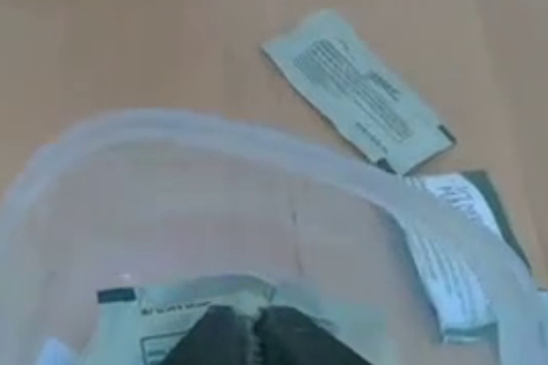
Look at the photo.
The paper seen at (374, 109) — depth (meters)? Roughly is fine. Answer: Roughly 0.20 m.
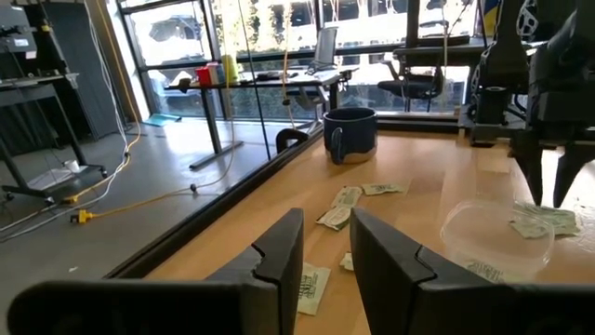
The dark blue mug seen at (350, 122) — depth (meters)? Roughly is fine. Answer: Roughly 0.55 m.
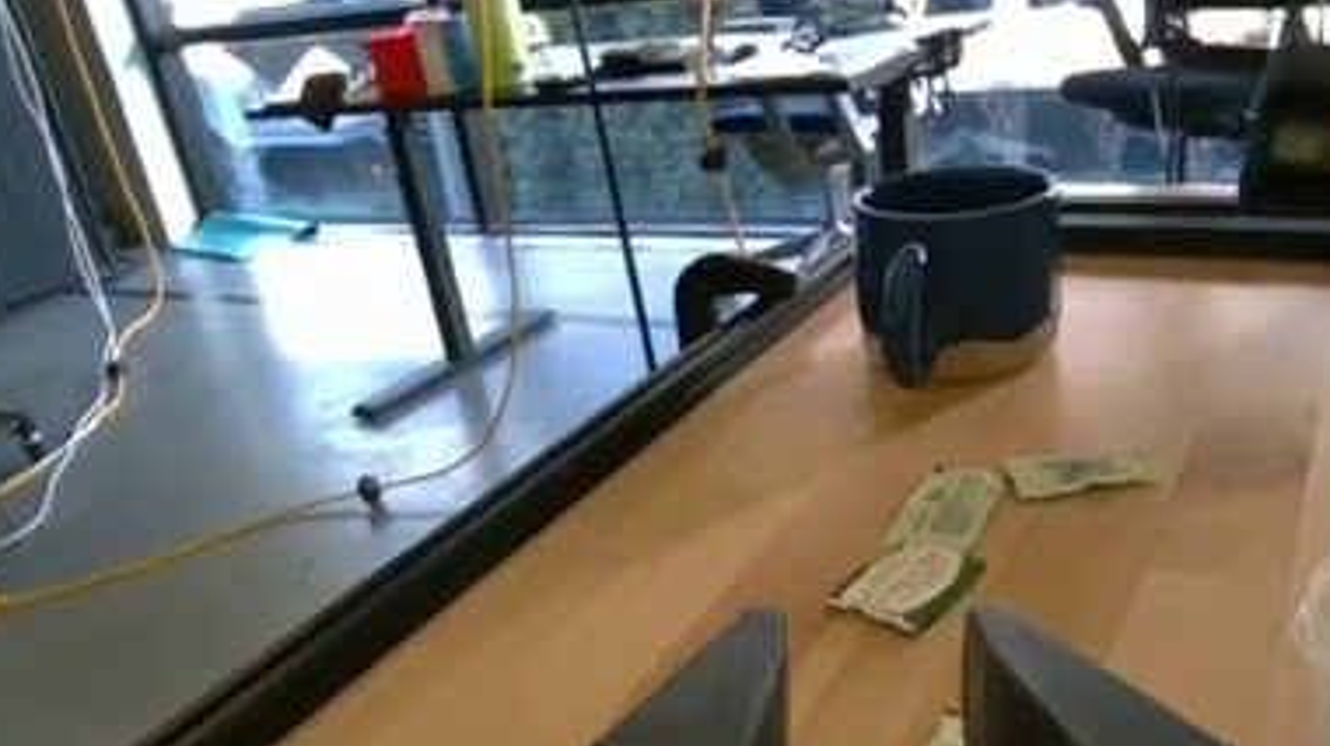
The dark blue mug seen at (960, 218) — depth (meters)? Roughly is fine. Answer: Roughly 0.53 m.
